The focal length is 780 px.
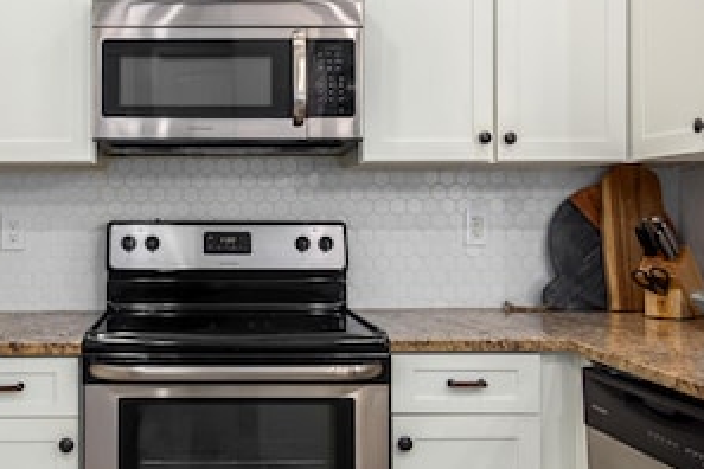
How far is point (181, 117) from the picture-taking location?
7.08ft

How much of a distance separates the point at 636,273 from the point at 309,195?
1.00m

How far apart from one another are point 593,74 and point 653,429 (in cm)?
110

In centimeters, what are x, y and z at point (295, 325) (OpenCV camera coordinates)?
(-17, 26, 222)

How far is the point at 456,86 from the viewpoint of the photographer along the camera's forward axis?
2387 millimetres

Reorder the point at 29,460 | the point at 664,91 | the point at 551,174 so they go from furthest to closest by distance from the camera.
the point at 551,174 → the point at 664,91 → the point at 29,460

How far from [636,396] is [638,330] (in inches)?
18.6

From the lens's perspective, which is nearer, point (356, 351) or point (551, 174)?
point (356, 351)

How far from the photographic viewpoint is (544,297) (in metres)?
2.72

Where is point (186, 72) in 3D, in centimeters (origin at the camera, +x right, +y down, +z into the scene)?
(-47, -46, 216)

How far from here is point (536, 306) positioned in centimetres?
274

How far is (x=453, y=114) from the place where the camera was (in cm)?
239

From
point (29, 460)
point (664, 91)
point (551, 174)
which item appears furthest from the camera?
point (551, 174)

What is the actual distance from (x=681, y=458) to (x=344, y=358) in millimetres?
728

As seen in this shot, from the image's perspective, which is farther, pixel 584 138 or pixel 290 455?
pixel 584 138

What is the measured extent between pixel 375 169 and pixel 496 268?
52 centimetres

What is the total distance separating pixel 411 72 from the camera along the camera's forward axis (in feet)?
7.73

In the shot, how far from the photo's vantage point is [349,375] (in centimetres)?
199

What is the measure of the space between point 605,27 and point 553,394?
3.56 ft

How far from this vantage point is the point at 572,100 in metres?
2.45

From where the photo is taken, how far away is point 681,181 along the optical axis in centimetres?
284

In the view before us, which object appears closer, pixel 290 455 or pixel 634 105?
pixel 290 455

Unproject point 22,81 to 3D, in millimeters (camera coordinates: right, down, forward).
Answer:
(-953, -445, 2125)
